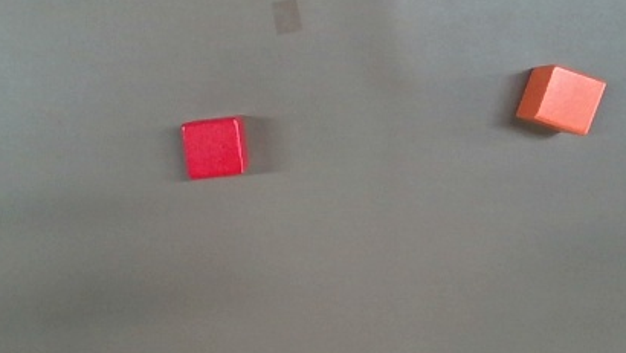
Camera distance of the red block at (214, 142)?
Close to 0.519 m.
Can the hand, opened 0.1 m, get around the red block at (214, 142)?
yes
